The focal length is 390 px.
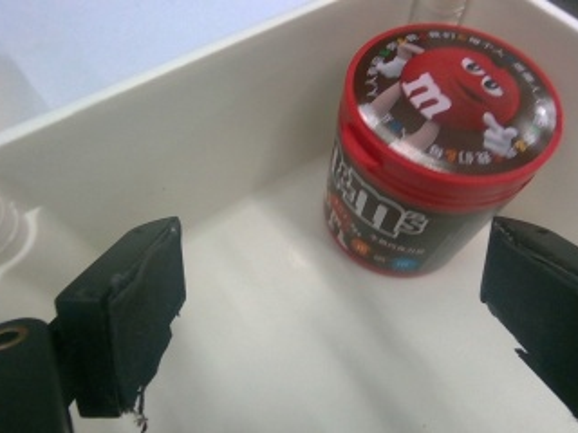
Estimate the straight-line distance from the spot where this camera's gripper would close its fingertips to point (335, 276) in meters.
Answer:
0.055

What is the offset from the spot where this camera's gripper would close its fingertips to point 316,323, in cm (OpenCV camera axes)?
(-0.1, 3.6, 4.3)

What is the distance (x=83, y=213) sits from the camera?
130mm

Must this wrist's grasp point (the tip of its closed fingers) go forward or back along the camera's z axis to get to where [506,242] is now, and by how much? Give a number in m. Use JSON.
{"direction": "back", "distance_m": 0.028}

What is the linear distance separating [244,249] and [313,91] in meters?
0.071

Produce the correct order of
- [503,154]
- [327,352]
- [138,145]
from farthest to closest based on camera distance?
[327,352] > [138,145] > [503,154]

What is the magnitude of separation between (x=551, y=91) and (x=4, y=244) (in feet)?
0.531

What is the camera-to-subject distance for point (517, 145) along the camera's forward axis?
104 mm

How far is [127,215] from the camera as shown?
0.467 ft

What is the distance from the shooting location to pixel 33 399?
49mm

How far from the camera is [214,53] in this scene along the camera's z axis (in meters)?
0.115

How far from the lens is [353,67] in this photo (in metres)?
0.119

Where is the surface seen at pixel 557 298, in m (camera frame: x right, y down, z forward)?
(0.050, 0.015, 0.071)

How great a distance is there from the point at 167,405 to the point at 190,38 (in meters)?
0.201

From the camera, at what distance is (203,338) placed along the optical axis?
0.500 ft

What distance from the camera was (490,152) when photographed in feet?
0.337

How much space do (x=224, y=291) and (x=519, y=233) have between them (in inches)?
4.41

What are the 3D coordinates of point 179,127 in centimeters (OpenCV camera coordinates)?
(-3.5, -2.9, 12.8)

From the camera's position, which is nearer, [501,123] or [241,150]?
[501,123]

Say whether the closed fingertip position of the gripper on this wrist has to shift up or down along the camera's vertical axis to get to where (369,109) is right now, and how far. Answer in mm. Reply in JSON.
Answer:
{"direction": "up", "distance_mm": 37}

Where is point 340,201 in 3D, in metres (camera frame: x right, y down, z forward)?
(0.019, -0.006, 0.145)

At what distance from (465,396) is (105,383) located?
0.128m

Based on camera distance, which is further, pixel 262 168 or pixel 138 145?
pixel 262 168

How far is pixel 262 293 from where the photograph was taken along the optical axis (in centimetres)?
16.0

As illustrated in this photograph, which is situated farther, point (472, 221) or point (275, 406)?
point (275, 406)

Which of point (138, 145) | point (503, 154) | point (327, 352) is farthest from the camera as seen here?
point (327, 352)

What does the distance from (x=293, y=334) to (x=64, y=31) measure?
0.229 meters
